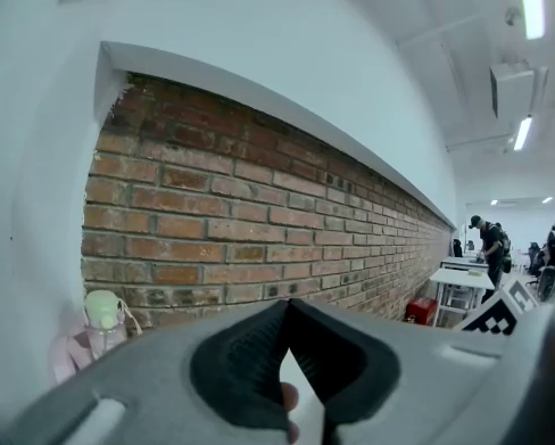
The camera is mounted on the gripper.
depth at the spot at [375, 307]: 87 cm
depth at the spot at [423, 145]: 101 cm
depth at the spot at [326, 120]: 43 cm
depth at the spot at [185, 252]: 39 cm
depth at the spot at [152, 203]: 35 cm
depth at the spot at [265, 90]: 34 cm
